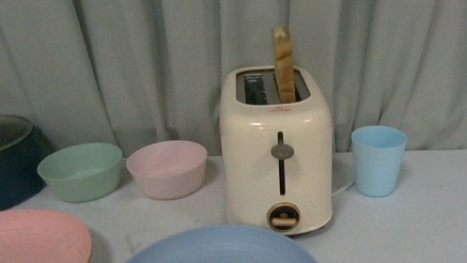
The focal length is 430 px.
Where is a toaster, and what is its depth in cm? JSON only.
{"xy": [277, 143], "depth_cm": 46.1}
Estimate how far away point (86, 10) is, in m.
0.589
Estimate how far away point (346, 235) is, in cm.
53.9
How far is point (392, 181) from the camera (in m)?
0.604
